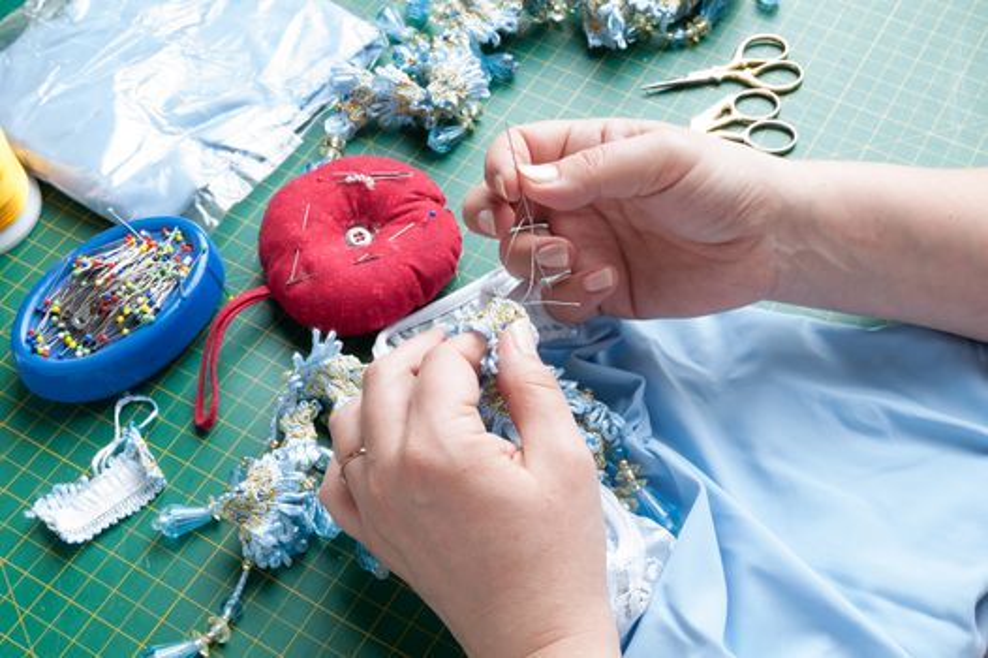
In this picture, how far from the camera is the blue plastic pin box?
~26.9 in.
Between the blue plastic pin box at 138,341 and the blue bead at 181,519, what's the distance?
~3.3 in.
Tell me how far into the scene the gold-handled scissors at 744,68 sits, measured from the camera.
~30.4 in.
Based on this photo, what's the distance between the red cord at 215,354 and the gold-handled scissors at 744,68?
~11.7 in.
What's the z-distance of the blue bead at 181,519 from the camera?
~25.7 in.
So is the red cord further from the camera than 17 in, would you say? (Y/N)
Y.
From the camera's viewpoint, is the spot at 771,234 closer in than the spot at 301,128? (Y/N)
Y.
What distance is the white lace ribbon at 106,484 from the camera at?
~26.3 in.
